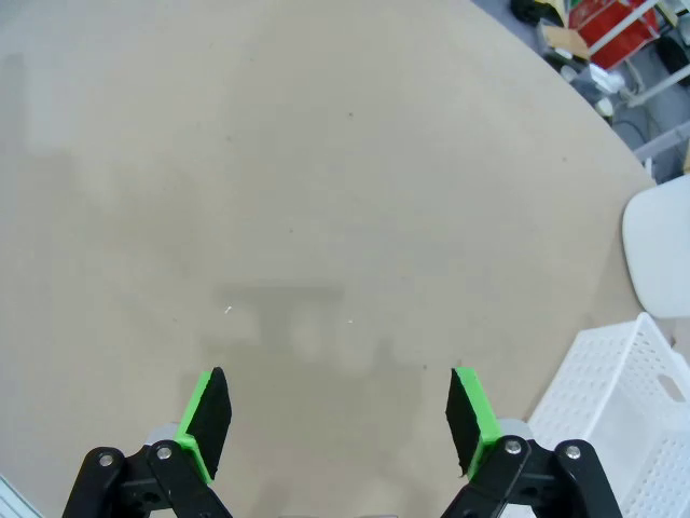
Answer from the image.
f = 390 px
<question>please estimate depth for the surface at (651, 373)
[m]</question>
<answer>0.25 m</answer>
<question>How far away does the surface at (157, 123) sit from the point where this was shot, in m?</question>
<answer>0.24 m</answer>
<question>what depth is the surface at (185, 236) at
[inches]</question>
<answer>9 in</answer>
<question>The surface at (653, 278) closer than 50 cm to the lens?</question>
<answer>yes</answer>
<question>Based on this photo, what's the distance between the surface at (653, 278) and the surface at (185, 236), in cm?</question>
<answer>39 cm</answer>
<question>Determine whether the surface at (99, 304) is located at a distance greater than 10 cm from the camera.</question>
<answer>yes</answer>
